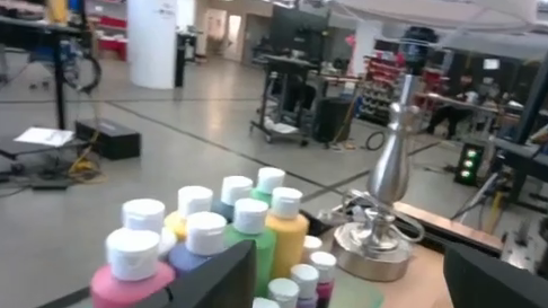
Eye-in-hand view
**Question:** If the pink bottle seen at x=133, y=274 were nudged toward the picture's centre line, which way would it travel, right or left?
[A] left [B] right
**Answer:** B

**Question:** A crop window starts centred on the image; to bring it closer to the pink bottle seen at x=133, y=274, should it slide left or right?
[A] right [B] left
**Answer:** B

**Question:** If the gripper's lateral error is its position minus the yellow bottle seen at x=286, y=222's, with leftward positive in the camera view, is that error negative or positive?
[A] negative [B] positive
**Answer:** A

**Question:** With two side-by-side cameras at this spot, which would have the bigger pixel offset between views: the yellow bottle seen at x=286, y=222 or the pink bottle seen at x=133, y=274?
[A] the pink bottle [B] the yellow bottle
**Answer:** A

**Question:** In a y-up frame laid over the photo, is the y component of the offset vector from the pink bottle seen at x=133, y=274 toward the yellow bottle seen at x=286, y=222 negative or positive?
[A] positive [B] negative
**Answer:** A

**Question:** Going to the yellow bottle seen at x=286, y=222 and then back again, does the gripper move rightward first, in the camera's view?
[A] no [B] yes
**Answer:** A

